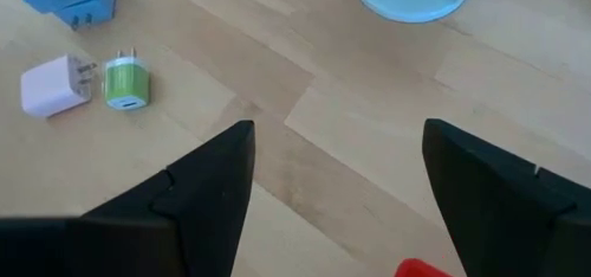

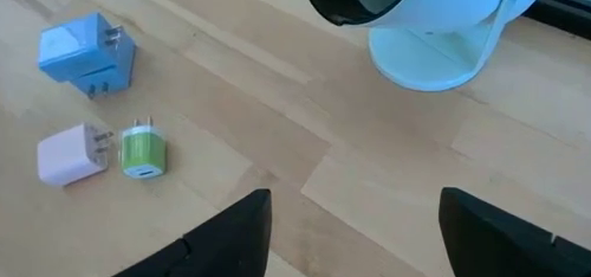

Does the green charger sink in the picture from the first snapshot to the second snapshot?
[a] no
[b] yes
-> b
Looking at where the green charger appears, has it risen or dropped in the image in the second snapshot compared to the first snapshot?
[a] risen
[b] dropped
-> b
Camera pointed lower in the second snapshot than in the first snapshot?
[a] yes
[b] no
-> b
